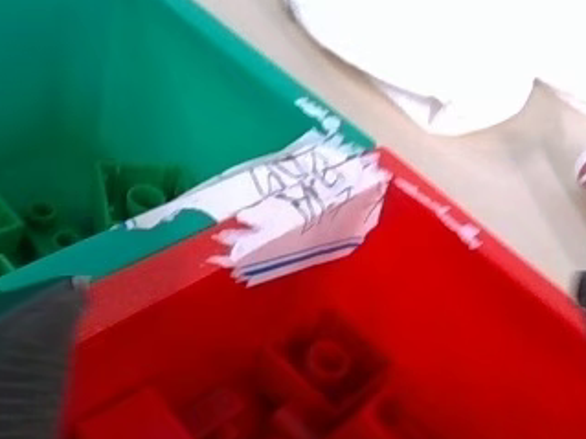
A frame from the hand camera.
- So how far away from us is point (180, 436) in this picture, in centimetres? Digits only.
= 15.6
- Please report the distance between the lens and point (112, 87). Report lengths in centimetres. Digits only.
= 26.3
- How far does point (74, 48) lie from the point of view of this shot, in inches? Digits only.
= 9.6
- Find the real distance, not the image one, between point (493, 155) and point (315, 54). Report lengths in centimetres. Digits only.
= 11.0
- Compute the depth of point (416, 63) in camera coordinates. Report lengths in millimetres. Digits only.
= 373
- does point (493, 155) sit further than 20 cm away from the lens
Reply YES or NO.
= YES
